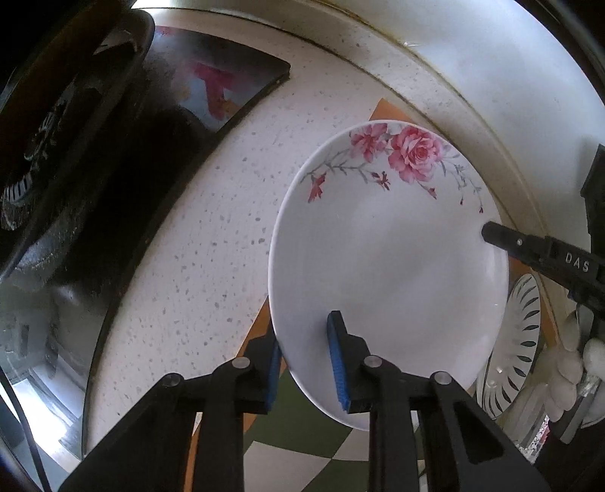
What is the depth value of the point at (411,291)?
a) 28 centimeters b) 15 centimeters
b
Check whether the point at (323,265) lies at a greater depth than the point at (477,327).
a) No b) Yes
a
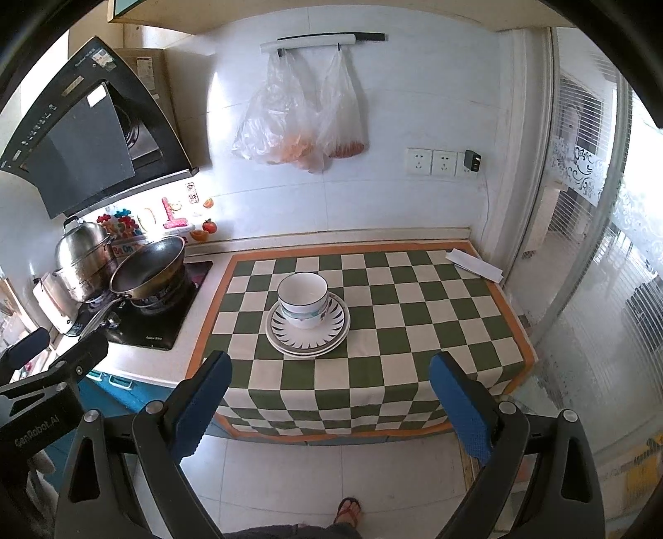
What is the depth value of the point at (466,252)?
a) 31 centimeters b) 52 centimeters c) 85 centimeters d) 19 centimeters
c
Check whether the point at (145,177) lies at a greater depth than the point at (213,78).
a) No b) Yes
b
